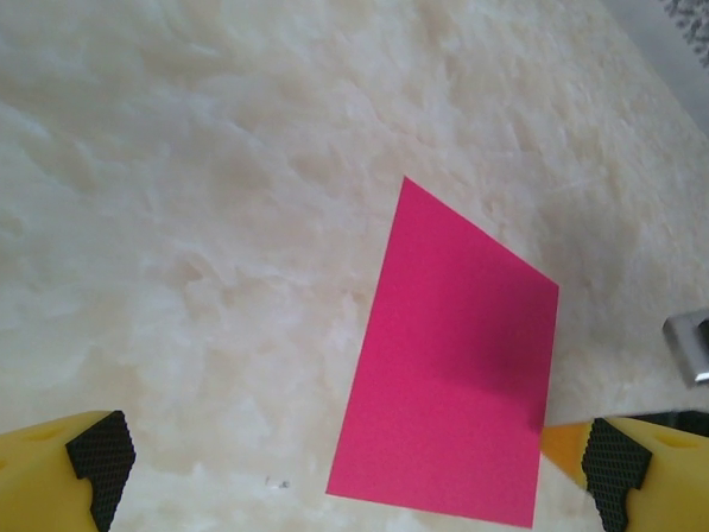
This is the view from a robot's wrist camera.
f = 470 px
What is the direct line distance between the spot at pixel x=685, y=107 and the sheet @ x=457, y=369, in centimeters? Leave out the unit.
63.6
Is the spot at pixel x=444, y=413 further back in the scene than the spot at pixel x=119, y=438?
Yes
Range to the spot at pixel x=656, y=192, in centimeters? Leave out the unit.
56.3
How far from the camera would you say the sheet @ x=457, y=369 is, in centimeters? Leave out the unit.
30.6
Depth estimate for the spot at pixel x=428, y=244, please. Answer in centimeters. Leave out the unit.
30.4
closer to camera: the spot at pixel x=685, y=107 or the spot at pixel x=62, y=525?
spot at pixel x=62, y=525
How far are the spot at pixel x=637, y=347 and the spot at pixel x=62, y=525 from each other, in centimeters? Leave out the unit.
52.8
